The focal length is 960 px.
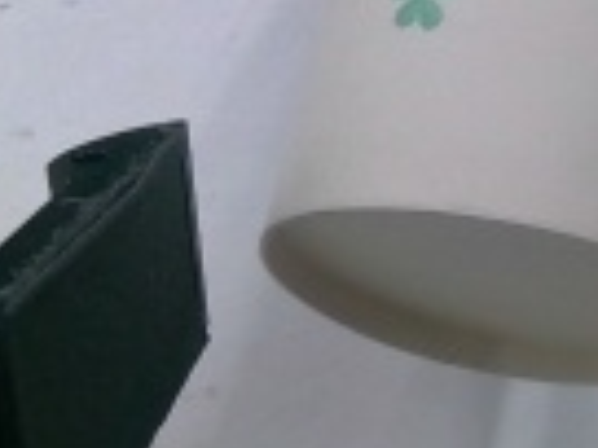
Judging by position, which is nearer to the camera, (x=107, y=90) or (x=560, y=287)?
(x=560, y=287)

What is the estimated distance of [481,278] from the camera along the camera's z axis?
10.7cm

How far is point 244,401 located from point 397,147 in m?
0.123

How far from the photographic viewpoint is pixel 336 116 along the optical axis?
0.106m

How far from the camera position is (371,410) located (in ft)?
0.675

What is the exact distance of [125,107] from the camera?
27.0 centimetres

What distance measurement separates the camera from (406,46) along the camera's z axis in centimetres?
10.1

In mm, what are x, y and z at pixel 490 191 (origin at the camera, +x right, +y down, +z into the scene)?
(19, -3, 93)

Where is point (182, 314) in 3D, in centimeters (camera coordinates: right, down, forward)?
(-1.1, 0.9, 10.4)

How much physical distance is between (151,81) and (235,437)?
11.3 centimetres

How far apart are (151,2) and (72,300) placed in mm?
228

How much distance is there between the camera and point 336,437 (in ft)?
0.665

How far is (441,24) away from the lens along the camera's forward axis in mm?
99

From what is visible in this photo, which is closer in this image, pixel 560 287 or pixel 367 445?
pixel 560 287

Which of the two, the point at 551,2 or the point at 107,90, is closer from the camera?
the point at 551,2

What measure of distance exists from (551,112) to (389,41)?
0.067ft

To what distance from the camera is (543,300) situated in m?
0.108

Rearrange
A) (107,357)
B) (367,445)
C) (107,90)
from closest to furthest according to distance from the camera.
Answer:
1. (107,357)
2. (367,445)
3. (107,90)

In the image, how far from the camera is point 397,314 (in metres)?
0.122

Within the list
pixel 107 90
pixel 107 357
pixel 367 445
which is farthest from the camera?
pixel 107 90

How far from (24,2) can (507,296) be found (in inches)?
9.13

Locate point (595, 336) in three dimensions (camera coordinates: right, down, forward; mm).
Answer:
(36, 14, 112)
